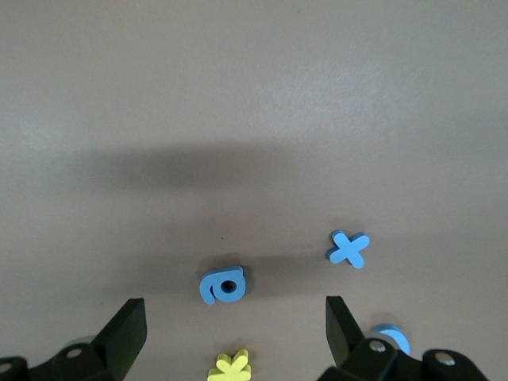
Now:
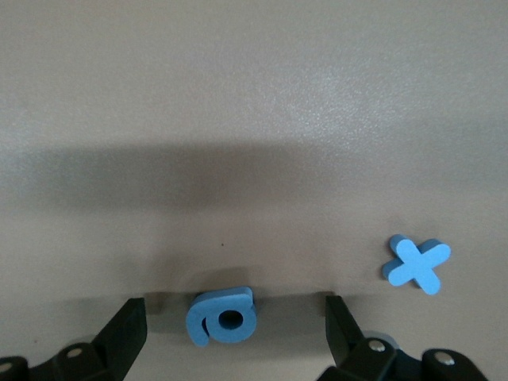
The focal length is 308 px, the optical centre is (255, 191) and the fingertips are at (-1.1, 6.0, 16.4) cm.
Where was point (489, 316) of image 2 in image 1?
[397, 282]
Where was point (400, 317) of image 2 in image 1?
[339, 283]
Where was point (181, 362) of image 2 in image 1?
[197, 315]
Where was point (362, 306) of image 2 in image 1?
[315, 277]
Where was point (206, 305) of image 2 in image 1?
[212, 278]
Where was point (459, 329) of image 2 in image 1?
[378, 291]
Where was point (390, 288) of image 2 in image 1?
[332, 265]
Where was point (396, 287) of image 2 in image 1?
[335, 264]
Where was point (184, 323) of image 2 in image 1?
[198, 289]
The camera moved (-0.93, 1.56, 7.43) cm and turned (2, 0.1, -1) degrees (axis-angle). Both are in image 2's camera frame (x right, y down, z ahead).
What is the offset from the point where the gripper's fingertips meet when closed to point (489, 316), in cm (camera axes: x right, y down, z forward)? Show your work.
In image 1: (397, 282)
Lens distortion: small
With the camera's turn undone = (397, 282) rotated by (-2, -0.1, 1) degrees = (396, 296)
Disparity in x = 396 - 489 = -93 px
Pixels from centre = 396 - 255 = 141 px
Depth = (focal length * move right - pixels from centre * move ahead) / disparity = (308 * (-0.93) - 141 * 7.43) / (-93) = (-286.44 - 1047.63) / (-93) = -1334.07 / (-93) = 14.3 cm
Right of the camera ≈ 11.0 cm
Down from the camera ≈ 5.9 cm
Offset = (right, down, depth) - fingertips = (11.0, 5.9, 14.3) - (-1.1, 6.0, 16.4) = (12.1, -0.1, -2.1) cm
Between the fingers? no
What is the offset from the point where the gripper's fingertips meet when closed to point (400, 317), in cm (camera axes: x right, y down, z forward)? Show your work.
In image 1: (339, 283)
Lens distortion: small
With the camera's turn undone = (339, 283) rotated by (-2, -0.1, 1) degrees = (338, 296)
Disparity in x = 338 - 400 = -62 px
Pixels from centre = 338 - 255 = 83 px
Depth = (focal length * move right - pixels from centre * move ahead) / disparity = (308 * (-0.93) - 83 * 7.43) / (-62) = (-286.44 - 616.69) / (-62) = -903.13 / (-62) = 14.6 cm
Right of the camera = (x - centre x) * depth / focal length = (400 - 255) * 14.6 / 308 = 6.9 cm
Down from the camera = (y - centre y) * depth / focal length = (317 - 191) * 14.6 / 308 = 6.0 cm
Offset = (right, down, depth) - fingertips = (6.9, 6.0, 14.6) - (-1.1, 6.0, 16.4) = (8.0, 0.0, -1.8) cm
Between the fingers? no
